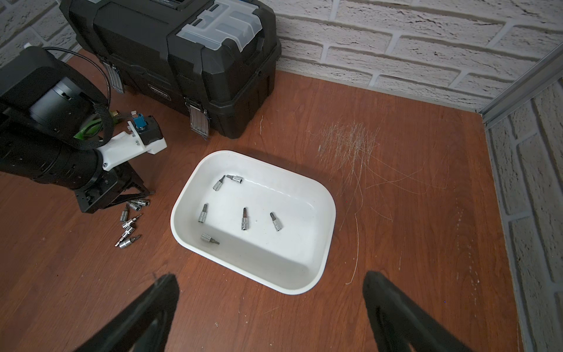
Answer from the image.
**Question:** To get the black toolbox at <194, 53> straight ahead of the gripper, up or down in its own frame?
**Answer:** Up.

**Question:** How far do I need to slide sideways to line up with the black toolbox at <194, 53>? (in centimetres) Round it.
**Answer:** Left 12 cm.

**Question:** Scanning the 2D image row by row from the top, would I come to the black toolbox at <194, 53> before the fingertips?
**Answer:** Yes.

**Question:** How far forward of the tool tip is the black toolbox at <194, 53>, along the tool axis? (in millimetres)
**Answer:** 289 mm.

